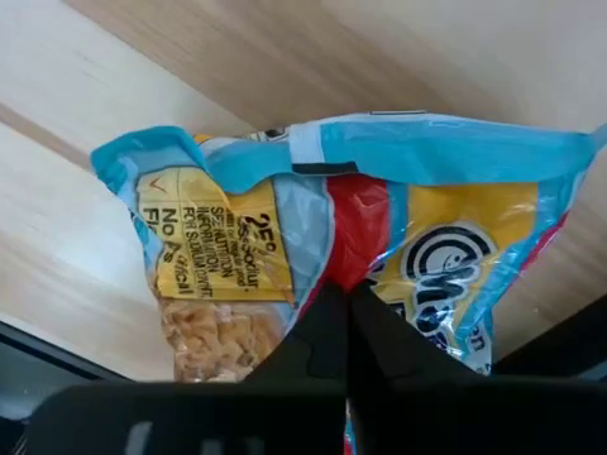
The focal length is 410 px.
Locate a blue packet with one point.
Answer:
[371,253]

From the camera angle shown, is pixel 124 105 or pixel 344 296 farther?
pixel 124 105

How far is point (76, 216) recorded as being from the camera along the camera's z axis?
6.77 inches

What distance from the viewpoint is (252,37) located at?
0.411ft

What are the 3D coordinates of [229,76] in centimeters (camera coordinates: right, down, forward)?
(-2.4, -4.9, 13.2)

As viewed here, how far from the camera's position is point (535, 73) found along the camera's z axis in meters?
0.121

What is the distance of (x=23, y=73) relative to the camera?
140 mm

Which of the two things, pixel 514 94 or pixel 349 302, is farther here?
pixel 514 94

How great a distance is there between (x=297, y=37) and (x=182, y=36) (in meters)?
0.036

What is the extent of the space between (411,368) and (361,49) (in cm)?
9.7

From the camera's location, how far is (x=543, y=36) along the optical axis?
0.380ft

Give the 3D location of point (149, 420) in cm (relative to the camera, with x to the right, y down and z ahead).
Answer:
(-1.3, 1.7, 3.4)

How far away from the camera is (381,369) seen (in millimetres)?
65

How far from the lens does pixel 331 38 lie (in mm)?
123

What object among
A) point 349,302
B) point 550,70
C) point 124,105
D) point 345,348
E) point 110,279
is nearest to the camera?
point 345,348

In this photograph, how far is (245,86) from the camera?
134 millimetres

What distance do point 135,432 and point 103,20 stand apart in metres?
0.133

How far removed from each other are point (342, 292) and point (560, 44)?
0.095 meters
